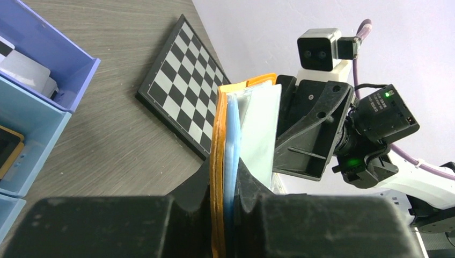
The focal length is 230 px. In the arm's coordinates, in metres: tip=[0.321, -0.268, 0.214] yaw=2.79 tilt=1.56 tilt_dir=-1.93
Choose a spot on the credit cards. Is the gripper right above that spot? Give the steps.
Credit cards: at (231, 129)
Where the gripper would land: (62, 216)
Gap right in the picture ≈ -0.037 m (measured parallel to the ground, though from here the point appears right of the landing spot)
Gap up in the picture ≈ -0.015 m (measured parallel to the ground, though from here the point appears above the landing spot)
Picture right, in the arm's axes = (cos(yaw), sin(yaw)) = (cos(2.79), sin(2.79)) = (-0.939, 0.344)
Picture up, in the arm's axes = (-sin(yaw), cos(yaw)) = (-0.344, -0.939)
Move = gap right · picture right + gap up · picture up = -0.037 · (-0.939, 0.344) + (-0.015) · (-0.344, -0.939) = (0.040, 0.001) m
New position = tip + move = (0.321, -0.268) + (0.040, 0.001) = (0.361, -0.267) m
Distance to move = √(0.040² + 0.001²) = 0.040 m
Lined up (within 0.02 m)? 0.040 ≥ 0.02, so no
